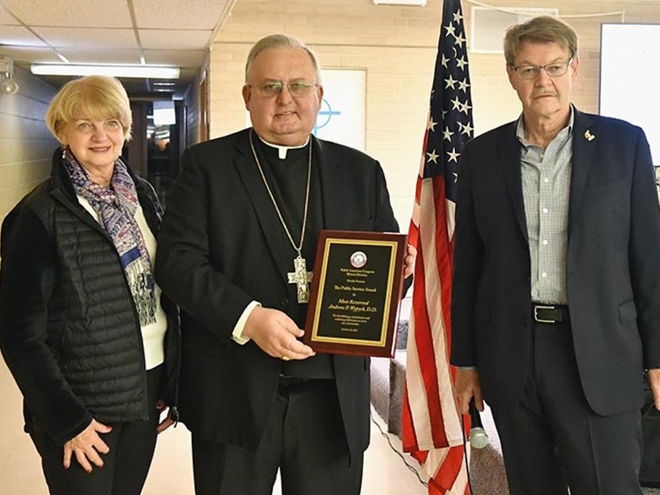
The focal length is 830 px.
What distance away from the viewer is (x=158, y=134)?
11184 millimetres

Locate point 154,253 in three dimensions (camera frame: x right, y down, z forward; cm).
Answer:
(-47, 2, 221)

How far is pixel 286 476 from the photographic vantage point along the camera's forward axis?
2.07 metres

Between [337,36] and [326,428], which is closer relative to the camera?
[326,428]

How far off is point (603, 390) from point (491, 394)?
271 millimetres

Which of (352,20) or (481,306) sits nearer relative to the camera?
(481,306)

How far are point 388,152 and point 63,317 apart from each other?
222 inches

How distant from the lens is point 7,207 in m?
6.92

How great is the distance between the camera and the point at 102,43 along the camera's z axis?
5.96 m

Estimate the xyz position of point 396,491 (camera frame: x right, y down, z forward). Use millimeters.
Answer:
(305, 1112, 3783)

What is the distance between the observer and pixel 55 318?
6.61 feet

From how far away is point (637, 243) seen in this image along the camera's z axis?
78.1 inches

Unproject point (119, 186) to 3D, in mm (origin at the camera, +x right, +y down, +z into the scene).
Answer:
(-555, -161, 2202)

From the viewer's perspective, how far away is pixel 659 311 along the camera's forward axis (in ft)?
6.48

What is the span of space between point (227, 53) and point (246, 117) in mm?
560

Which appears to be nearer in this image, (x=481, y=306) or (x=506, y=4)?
(x=481, y=306)

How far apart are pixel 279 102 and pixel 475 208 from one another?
57 centimetres

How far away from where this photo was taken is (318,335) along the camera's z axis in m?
1.87

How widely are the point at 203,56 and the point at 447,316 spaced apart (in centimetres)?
461

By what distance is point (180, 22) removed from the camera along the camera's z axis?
5.12 m

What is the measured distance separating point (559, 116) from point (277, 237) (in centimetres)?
76
